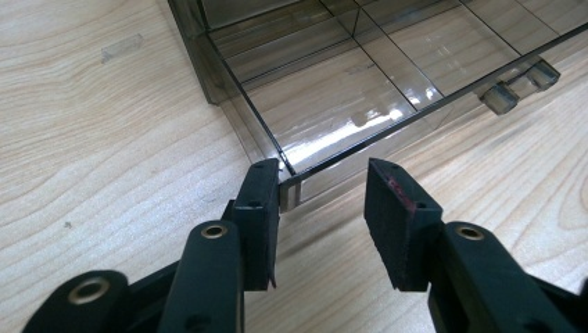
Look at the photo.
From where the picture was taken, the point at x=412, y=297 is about 16.8 centimeters away.
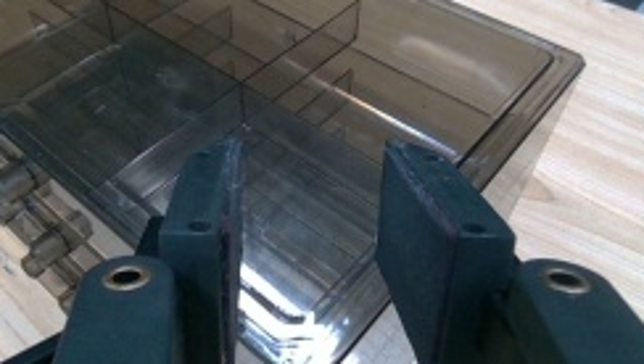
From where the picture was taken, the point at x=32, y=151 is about 14.5 centimeters away.
